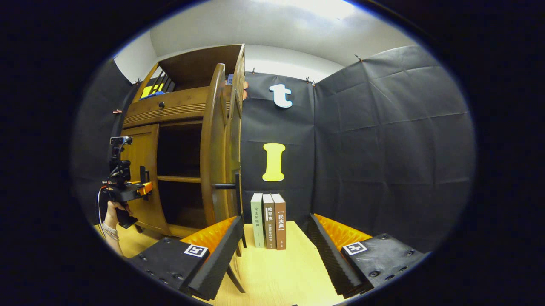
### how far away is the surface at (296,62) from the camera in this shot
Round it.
Around 159 centimetres.

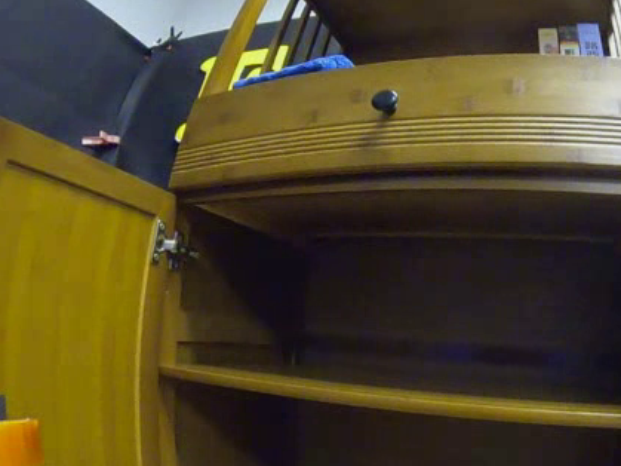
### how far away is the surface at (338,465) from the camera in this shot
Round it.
Around 76 centimetres.

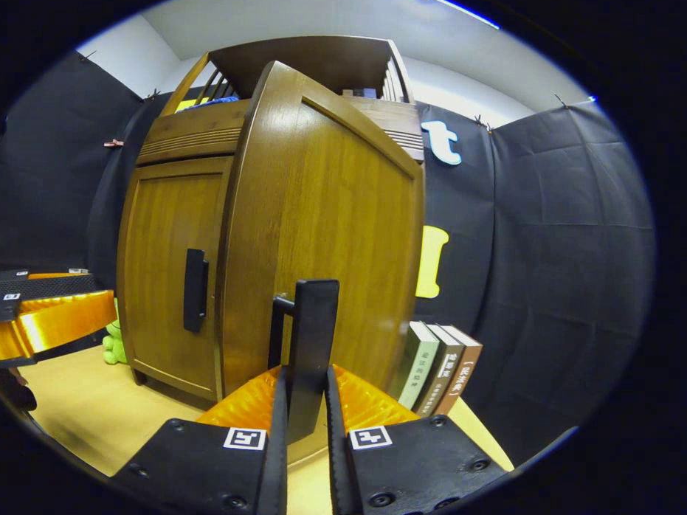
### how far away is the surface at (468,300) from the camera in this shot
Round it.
Around 96 centimetres.

